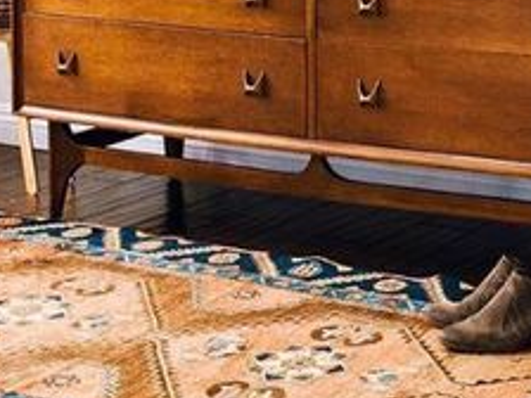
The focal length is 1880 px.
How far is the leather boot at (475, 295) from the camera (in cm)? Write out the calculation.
Opposite edges: (431, 322), (518, 266)
True size ≈ 16.9 cm
Apparent size = √((518 − 431)² + (322 − 266)²) = 103 px
Depth = focal length × true size / apparent size = 1880 × 16.9 / 103 = 308.5 cm
